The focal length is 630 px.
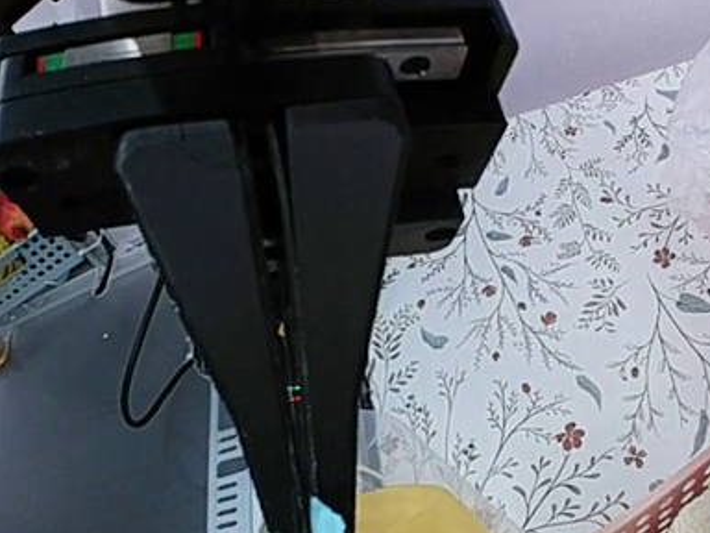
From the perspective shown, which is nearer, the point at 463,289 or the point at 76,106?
the point at 76,106

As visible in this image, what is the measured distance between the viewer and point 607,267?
0.46m

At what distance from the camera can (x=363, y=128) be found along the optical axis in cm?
9.6

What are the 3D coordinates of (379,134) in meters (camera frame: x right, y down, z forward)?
(0.004, -0.020, 0.096)

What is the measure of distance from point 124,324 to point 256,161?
0.60m

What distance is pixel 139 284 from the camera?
0.69 m

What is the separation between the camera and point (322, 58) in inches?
3.99

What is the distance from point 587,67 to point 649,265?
0.29m

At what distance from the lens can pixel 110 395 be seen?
58.7 centimetres

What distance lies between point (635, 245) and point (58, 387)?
0.59 m

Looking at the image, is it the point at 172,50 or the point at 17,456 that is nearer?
the point at 172,50

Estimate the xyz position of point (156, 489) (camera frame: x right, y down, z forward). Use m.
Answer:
(-0.167, 0.186, 0.489)

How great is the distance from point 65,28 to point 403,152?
0.215ft

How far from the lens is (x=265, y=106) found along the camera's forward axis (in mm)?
96

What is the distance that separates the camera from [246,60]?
0.10m

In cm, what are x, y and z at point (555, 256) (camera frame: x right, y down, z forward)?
(16.1, -0.9, 49.0)

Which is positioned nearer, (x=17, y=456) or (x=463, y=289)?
(x=463, y=289)

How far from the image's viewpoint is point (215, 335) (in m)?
0.09

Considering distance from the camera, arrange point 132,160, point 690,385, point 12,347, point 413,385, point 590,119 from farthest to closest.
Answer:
point 12,347, point 590,119, point 413,385, point 690,385, point 132,160

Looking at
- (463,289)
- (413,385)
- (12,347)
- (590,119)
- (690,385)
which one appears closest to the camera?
(690,385)

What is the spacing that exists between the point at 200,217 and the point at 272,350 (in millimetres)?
23

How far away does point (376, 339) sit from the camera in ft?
1.66
